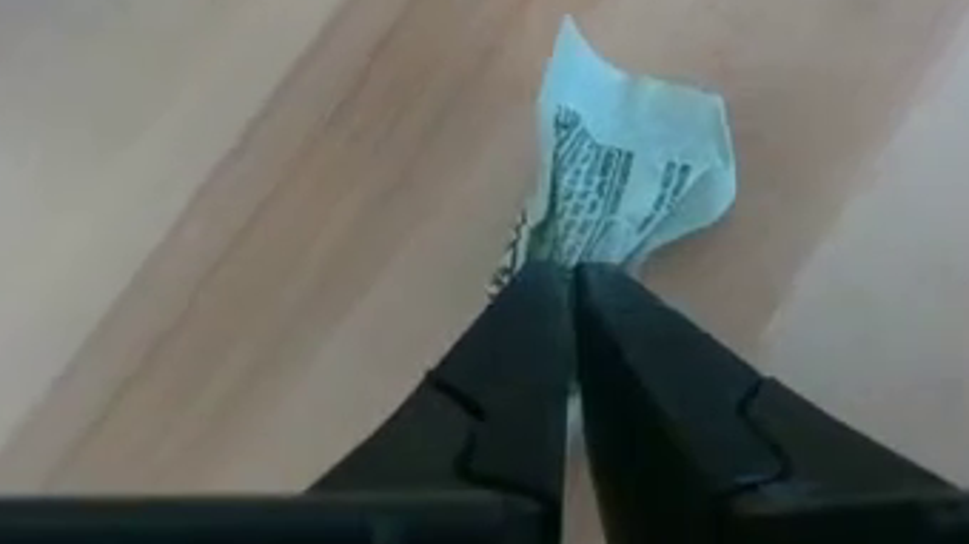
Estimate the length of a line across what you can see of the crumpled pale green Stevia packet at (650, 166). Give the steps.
Physical size: about 2.5 cm
Opposite edges: (542, 144), (738, 185)
Size in the image = sqrt((738 - 542)^2 + (185 - 144)^2) = 200 px
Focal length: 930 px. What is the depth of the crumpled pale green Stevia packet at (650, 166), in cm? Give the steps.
Distance = focal length * physical size / size in the image = 930 * 2.5 / 200 = 11.6 cm
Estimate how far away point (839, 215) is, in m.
0.114
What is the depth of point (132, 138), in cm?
13.7
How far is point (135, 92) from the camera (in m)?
0.140
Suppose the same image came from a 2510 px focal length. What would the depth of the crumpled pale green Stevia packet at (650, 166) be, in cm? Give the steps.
Distance = focal length * physical size / size in the image = 2510 * 2.5 / 200 = 31.4 cm
